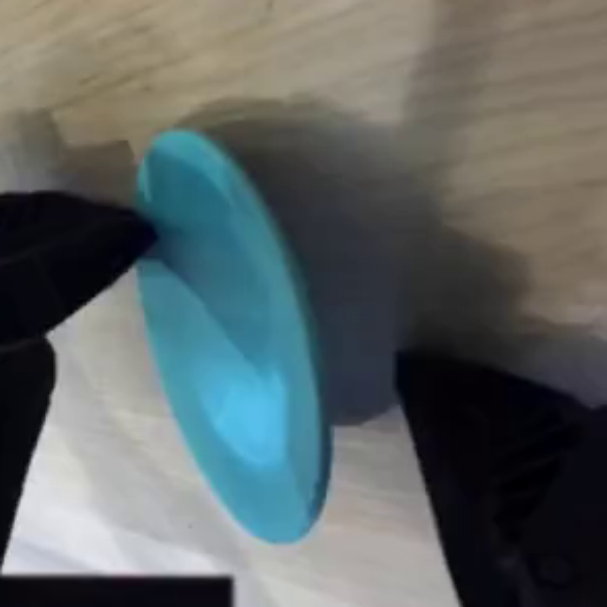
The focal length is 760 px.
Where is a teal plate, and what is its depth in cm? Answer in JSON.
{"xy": [232, 331], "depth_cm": 22.1}
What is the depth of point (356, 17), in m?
0.159
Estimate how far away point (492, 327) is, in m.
0.182
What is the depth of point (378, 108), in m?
0.168
